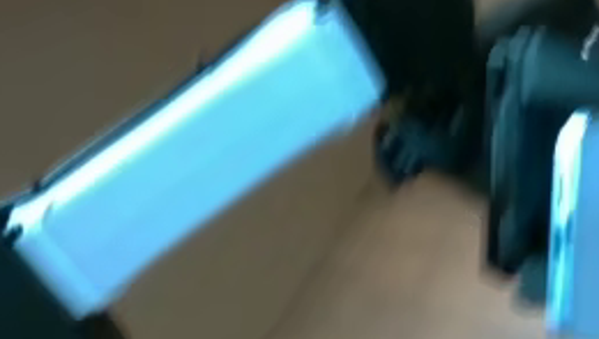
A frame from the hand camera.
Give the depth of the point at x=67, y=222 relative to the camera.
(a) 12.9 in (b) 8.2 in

(a) 12.9 in

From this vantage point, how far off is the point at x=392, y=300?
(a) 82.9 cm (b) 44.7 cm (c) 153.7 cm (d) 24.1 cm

(a) 82.9 cm

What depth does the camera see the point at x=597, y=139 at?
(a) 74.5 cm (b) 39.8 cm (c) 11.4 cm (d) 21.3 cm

(d) 21.3 cm

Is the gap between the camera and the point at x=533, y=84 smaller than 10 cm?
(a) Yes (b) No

(b) No

